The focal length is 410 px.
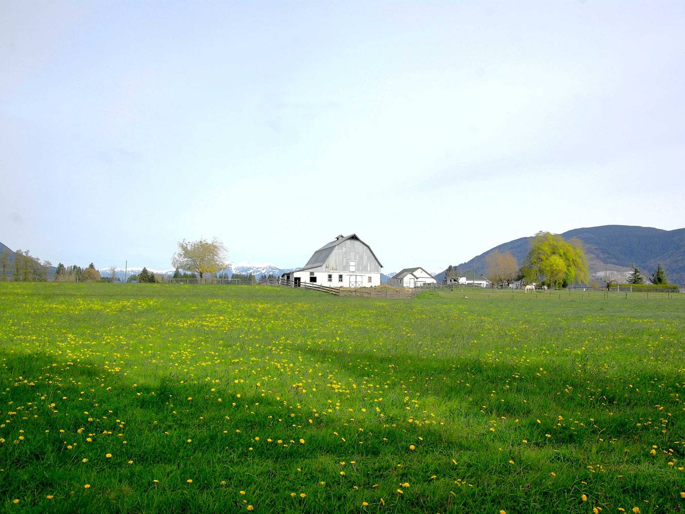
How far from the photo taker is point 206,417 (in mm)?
6212

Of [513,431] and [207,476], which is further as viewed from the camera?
[513,431]

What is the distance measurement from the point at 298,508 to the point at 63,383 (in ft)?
19.1

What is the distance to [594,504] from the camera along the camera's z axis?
14.2 ft

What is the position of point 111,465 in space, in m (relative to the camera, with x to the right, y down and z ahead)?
(-2.65, 2.40, 4.71)

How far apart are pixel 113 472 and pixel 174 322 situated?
45.9 ft

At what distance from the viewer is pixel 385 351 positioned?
38.9 feet

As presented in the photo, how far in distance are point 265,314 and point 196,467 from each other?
18.0 metres

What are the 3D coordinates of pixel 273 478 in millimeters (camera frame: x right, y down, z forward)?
(-754, 2435, 4521)

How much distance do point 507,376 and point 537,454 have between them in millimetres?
4283

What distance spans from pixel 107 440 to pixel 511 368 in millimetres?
8596

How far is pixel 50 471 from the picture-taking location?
4436mm

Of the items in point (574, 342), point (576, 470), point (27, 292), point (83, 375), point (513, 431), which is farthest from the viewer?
point (27, 292)

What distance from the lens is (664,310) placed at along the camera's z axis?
31588 mm

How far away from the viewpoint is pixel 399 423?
6.30 m

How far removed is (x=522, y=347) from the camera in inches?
518

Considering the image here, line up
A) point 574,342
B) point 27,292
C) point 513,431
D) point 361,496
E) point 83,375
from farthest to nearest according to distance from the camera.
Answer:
point 27,292
point 574,342
point 83,375
point 513,431
point 361,496

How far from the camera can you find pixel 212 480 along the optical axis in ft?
14.5

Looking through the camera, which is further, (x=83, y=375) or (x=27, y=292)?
(x=27, y=292)

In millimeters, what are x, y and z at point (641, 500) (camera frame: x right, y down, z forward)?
(3171, 2590, 4402)

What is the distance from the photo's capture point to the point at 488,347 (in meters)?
13.0

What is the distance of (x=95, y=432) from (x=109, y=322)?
12.7 meters

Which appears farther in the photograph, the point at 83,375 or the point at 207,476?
the point at 83,375
